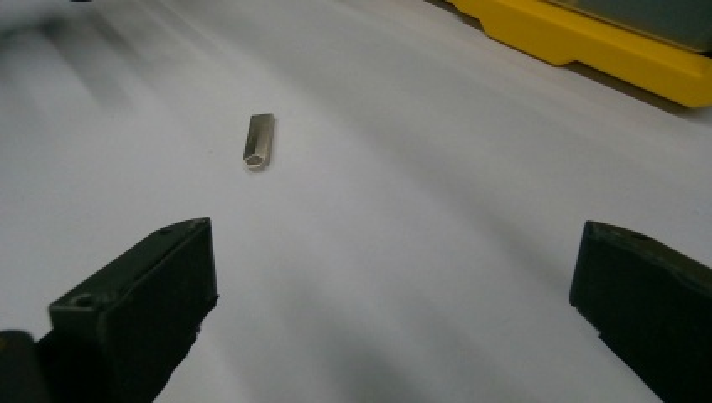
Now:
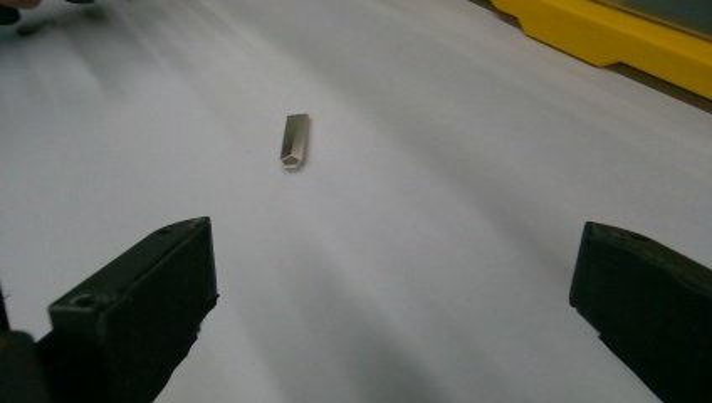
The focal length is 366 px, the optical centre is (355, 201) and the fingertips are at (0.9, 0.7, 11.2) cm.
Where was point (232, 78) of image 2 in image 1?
[196, 79]
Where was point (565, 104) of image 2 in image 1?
[526, 102]
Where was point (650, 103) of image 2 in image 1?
[606, 100]
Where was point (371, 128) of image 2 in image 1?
[338, 127]
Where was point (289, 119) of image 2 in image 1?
[253, 118]
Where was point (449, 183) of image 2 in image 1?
[420, 183]
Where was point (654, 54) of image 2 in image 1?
[606, 53]
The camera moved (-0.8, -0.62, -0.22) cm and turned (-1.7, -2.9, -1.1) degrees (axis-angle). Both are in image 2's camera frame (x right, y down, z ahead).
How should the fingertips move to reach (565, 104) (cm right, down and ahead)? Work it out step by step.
In image 1: (526, 102)
Lens distortion: small
With the camera's turn undone = (526, 102) rotated by (1.7, 2.9, 1.1) degrees = (553, 91)
Shift in y = 91 − 104 = -13 px
Pixels from centre = 91 − 201 = -110 px
Depth = (focal length × move down − pixels from centre × move ahead) ÷ shift = (366 × (-0.62) − (-110) × (-0.22)) ÷ (-13) = (-226.92 − 24.2) ÷ (-13) = -251.12 ÷ (-13) = 19.3 cm
Right of the camera = (x − centre x) × depth ÷ focal length = (565 − 355) × 19.3 ÷ 366 = 11.1 cm
Down from the camera = (y − centre y) × depth ÷ focal length = (104 − 201) × 19.3 ÷ 366 = -5.1 cm
From the fingertips = (right, down, depth) − fingertips = (11.1, -5.1, 19.3) − (0.9, 0.7, 11.2) = (10.2, -5.8, 8.1) cm
If I closed now, would that point be between the fingertips? no
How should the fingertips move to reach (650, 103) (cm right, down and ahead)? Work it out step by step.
In image 1: (606, 100)
Lens distortion: small, but there's too little parallax to triangulate reliably
Estimated depth ≈ 18.4 cm
Right of the camera ≈ 15.0 cm
Down from the camera ≈ -5.0 cm
From the fingertips = (right, down, depth) − fingertips = (15.0, -5.0, 18.4) − (0.9, 0.7, 11.2) = (14.1, -5.7, 7.2) cm
If I closed now, would that point be between the fingertips? no
